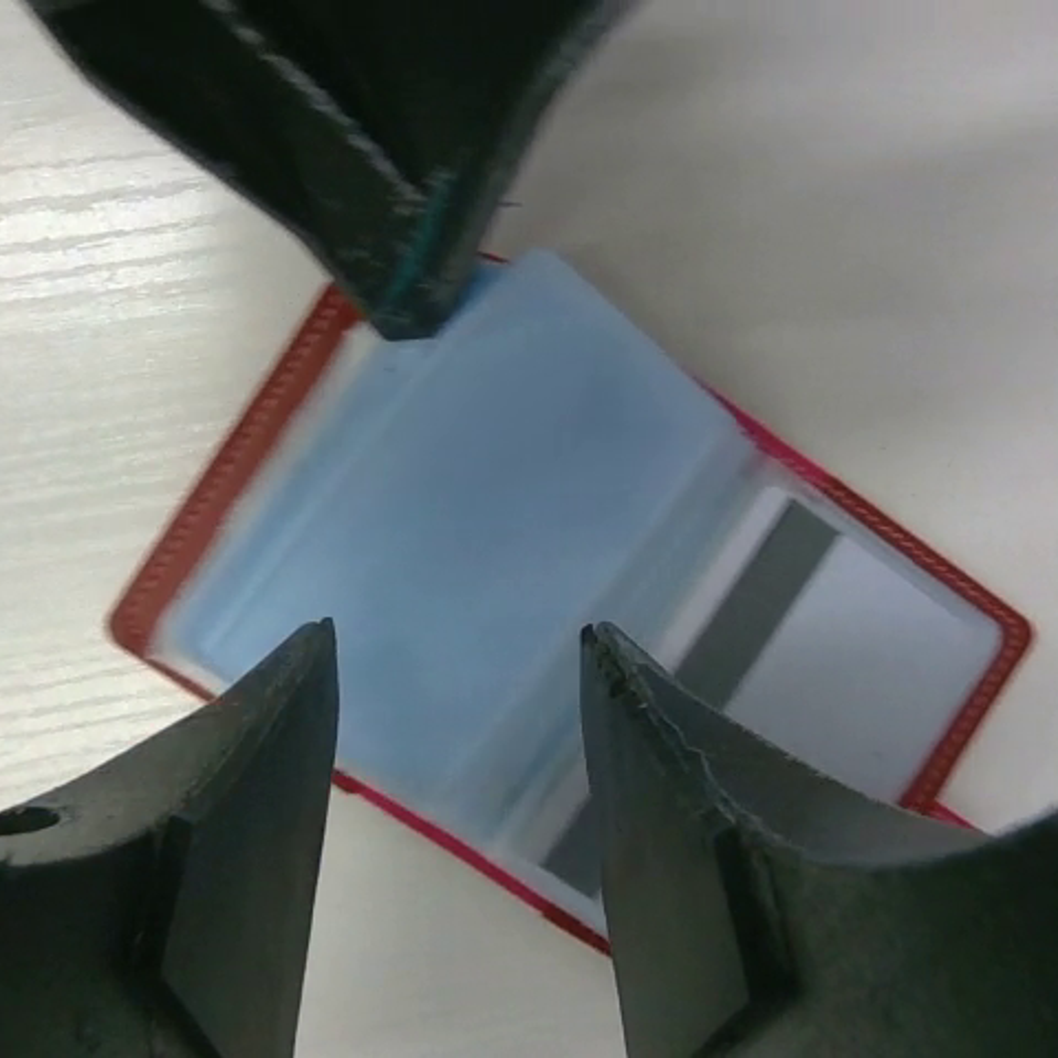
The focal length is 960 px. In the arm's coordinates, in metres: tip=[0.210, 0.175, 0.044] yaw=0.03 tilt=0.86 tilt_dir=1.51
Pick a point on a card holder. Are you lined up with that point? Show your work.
Card holder: at (488, 486)
Spot straight below the gripper: (442, 618)
Gap right in the image ≈ 0.008 m
Gap up in the image ≈ 0.025 m
Image right, in the arm's axes = (cos(yaw), sin(yaw)) = (cos(0.03), sin(0.03)) = (1.000, 0.030)
Image up, in the arm's axes = (-sin(yaw), cos(yaw)) = (-0.030, 1.000)
Move = gap right × image right + gap up × image up = 0.008 × (1.000, 0.030) + 0.025 × (-0.030, 1.000) = (0.007, 0.025) m
Target = tip + move = (0.210, 0.175) + (0.007, 0.025) = (0.217, 0.200) m
Distance to move = √(0.007² + 0.025²) = 0.026 m
Lined up (within 0.02 m)? 0.026 ≥ 0.02, so no
